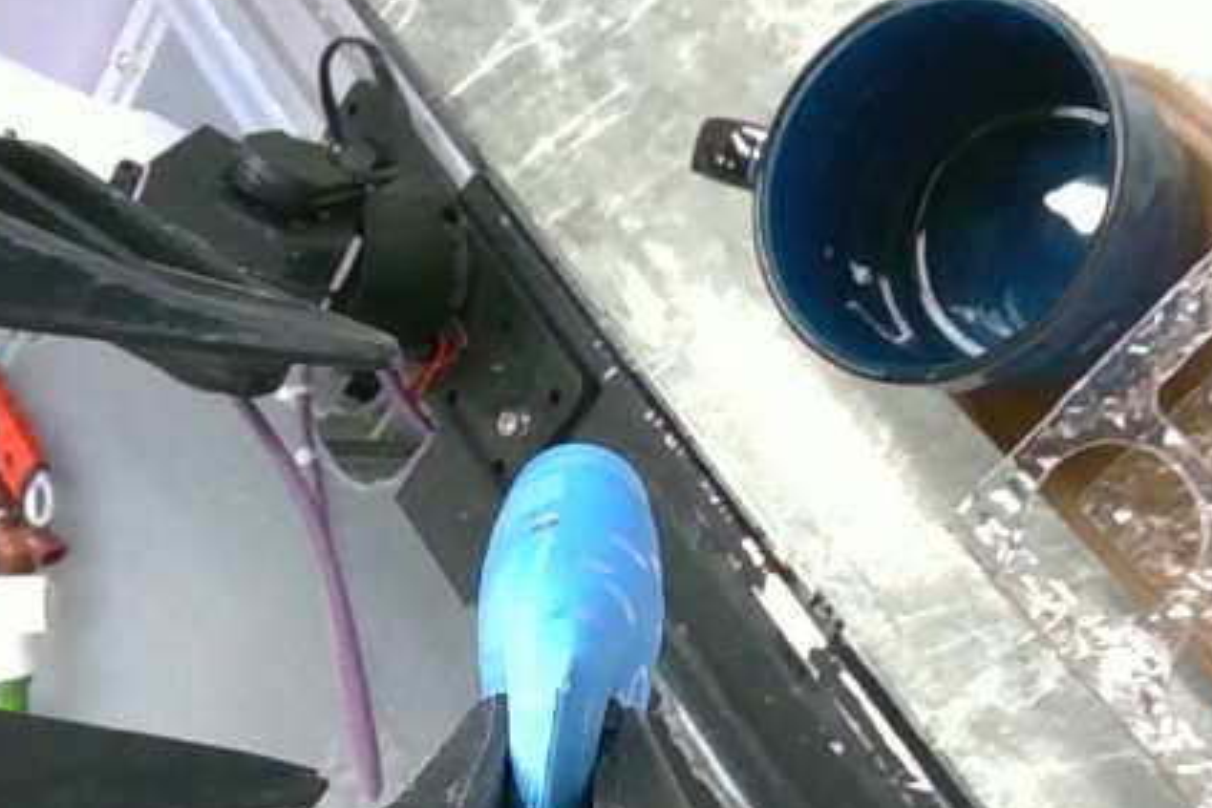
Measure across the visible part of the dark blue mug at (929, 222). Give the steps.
True size ≈ 9.0 cm
Edges: (785, 323), (1131, 83)
Size in the image = √((1131 - 785)² + (323 - 83)²) = 421 px
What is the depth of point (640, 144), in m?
0.47
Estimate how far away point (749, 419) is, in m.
0.45
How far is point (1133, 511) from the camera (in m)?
0.26
